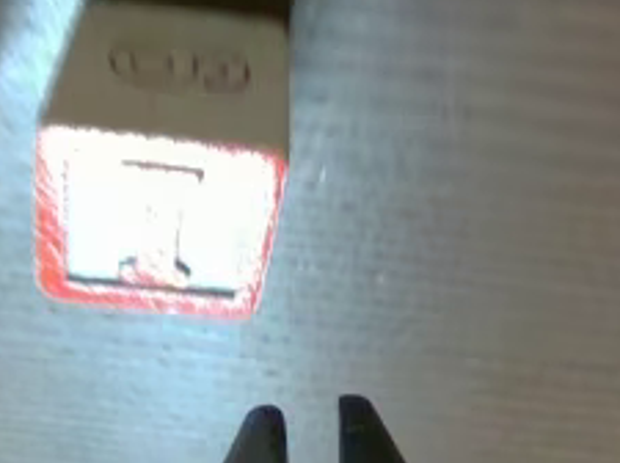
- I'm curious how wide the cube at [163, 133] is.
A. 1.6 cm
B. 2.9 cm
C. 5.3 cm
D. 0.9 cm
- B. 2.9 cm
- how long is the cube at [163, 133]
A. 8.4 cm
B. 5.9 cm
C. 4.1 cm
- C. 4.1 cm
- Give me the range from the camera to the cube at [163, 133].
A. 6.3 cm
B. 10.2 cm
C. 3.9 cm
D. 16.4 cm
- B. 10.2 cm
